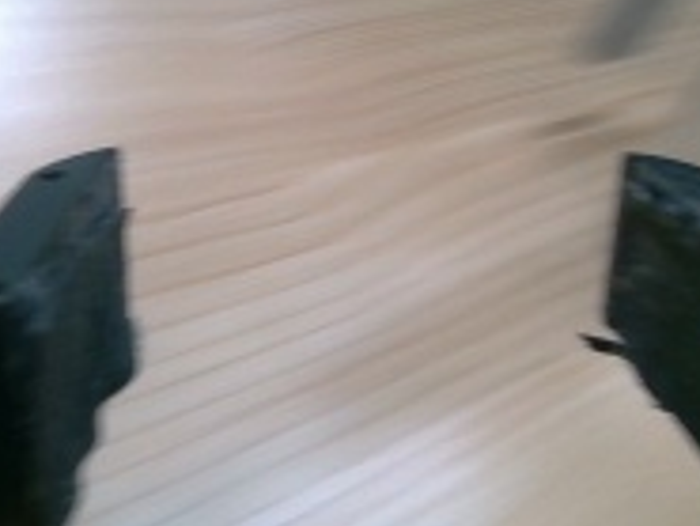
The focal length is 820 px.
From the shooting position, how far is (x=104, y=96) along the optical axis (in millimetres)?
203

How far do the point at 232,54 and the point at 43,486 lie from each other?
0.179 m

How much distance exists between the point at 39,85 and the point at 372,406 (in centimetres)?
11.4

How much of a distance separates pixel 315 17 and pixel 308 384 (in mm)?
145

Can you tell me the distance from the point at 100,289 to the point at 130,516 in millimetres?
60

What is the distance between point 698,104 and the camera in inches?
12.28

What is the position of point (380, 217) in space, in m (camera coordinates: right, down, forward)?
(0.007, -0.012, 0.206)

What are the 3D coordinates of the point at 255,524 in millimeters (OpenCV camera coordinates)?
(-16, 44, 141)

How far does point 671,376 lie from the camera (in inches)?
3.74

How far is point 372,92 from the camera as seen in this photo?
24.4cm

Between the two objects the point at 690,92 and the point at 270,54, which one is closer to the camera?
the point at 270,54

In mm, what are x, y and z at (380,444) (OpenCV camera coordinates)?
(5, 34, 160)

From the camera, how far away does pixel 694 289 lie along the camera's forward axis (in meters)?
0.090

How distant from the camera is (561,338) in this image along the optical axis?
197 mm

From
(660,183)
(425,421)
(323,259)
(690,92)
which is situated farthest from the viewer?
(690,92)

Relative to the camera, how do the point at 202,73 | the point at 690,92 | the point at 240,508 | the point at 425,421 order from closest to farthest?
the point at 240,508
the point at 425,421
the point at 202,73
the point at 690,92

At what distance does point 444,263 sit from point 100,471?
0.322ft

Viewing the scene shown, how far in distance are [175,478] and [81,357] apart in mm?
64

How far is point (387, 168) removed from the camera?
221 mm

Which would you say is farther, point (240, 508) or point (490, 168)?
point (490, 168)

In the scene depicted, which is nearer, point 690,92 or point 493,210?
point 493,210

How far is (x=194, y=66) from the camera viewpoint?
0.734 ft

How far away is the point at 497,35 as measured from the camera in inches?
11.73
